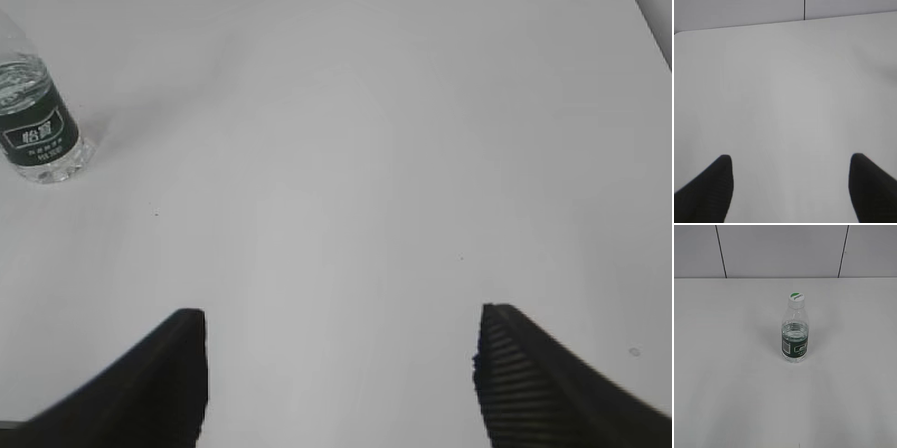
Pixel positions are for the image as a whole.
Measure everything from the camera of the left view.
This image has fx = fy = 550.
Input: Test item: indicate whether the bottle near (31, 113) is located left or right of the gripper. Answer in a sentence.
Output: To center on the bottle near (31, 113), the arm must translate left.
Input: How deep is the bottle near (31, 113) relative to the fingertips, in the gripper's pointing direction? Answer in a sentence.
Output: The gripper's remaining advance to be level with the bottle near (31, 113) is 11.2 inches.
